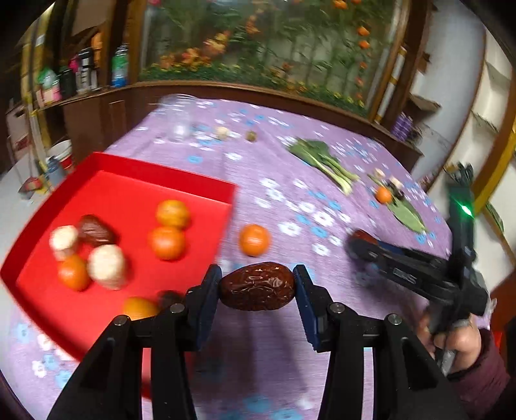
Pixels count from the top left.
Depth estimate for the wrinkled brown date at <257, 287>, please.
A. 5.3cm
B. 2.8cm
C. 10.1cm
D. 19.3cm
C
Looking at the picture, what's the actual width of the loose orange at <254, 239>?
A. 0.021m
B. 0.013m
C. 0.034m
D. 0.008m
C
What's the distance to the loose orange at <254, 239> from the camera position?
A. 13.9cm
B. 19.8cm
B
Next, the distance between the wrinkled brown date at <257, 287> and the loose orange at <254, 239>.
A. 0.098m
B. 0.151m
A
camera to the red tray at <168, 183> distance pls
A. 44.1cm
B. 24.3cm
B
